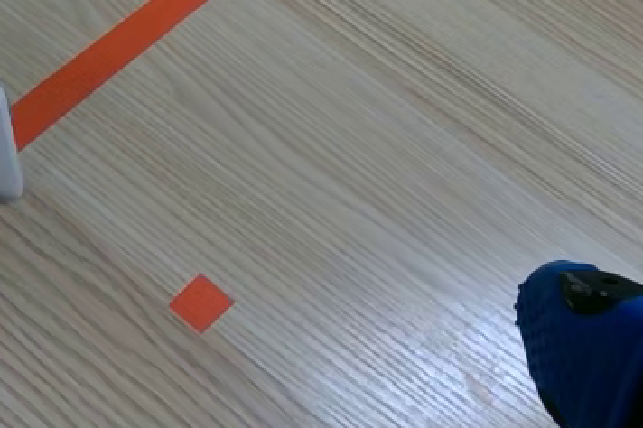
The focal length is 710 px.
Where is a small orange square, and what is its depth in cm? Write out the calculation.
Location: (199, 302)
Endpoints: (184, 320), (217, 287)
Size in the image = √((217 − 184)² + (320 − 287)²) = 47 px
Real size ≈ 2.0 cm
Depth = focal length × real size / size in the image = 710 × 2.0 / 47 = 30.2 cm
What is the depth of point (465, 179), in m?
0.354
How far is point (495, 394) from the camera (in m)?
0.311
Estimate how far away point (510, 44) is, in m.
0.396
